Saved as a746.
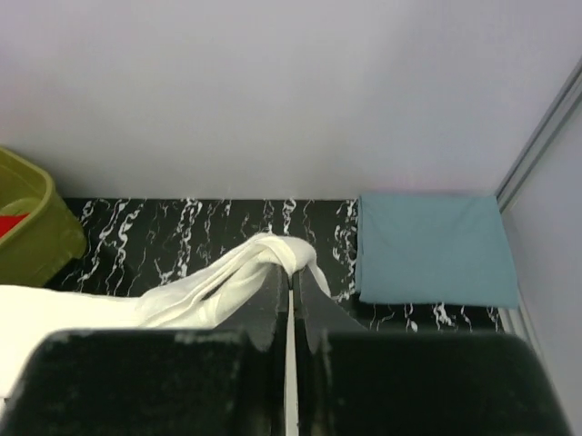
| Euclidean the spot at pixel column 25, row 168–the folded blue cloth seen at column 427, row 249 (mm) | 758 |
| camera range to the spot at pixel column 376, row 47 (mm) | 495 |
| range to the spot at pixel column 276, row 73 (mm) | 534 |
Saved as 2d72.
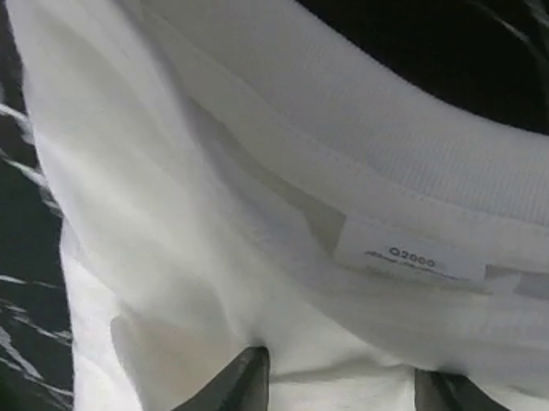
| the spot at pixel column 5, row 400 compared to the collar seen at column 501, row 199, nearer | collar seen at column 501, row 199 |
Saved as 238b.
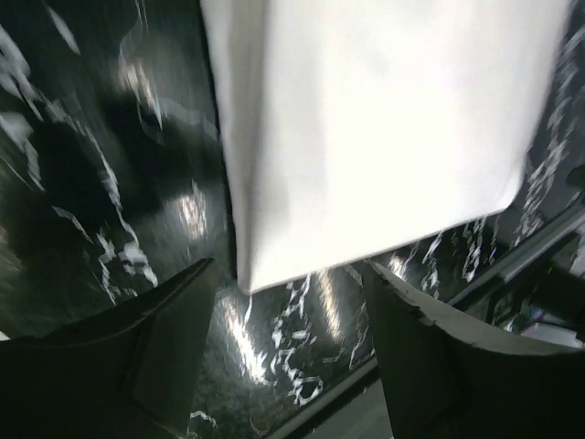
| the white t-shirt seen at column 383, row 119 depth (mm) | 188 |
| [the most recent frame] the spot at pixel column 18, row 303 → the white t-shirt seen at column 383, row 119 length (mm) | 193 |
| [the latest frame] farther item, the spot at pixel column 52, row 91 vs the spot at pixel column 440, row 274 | spot at pixel column 440, row 274 |
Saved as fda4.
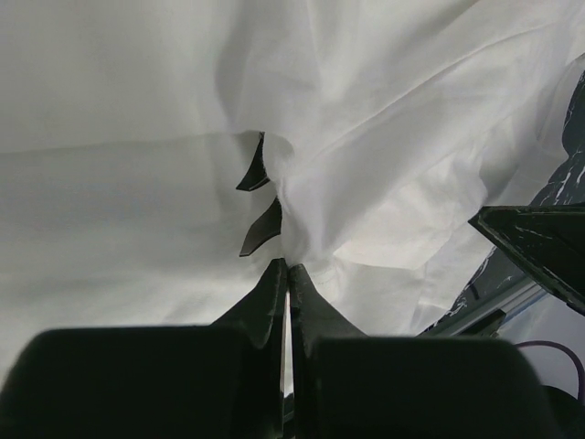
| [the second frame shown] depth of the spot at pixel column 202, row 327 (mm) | 152 |
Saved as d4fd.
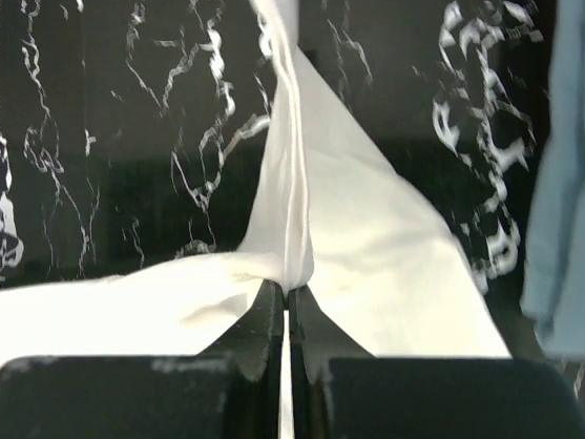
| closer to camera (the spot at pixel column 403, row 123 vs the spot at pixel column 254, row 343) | spot at pixel column 254, row 343 |
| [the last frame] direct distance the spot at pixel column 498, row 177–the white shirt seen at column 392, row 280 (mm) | 82 |
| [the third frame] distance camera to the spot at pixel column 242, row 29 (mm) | 151 |
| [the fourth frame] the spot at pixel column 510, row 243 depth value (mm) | 224 |
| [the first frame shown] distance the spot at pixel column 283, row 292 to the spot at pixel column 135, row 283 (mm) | 652 |
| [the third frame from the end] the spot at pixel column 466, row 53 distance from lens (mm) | 202 |
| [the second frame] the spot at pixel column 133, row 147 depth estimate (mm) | 136 |
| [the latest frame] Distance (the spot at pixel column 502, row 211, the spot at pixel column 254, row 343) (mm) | 189 |
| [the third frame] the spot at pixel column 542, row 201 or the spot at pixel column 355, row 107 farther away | spot at pixel column 542, row 201 |
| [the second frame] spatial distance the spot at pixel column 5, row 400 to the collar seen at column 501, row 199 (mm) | 191 |
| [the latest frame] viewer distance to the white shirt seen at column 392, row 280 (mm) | 232 |
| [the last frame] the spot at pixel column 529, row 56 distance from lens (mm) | 222 |
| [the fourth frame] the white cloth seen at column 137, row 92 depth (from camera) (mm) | 104 |
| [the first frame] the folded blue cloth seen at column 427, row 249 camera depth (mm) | 611 |
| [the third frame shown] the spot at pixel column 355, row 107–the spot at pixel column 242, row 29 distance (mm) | 63 |
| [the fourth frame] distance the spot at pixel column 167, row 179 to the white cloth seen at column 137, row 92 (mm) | 30 |
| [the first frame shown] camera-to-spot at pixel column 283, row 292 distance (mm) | 107 |
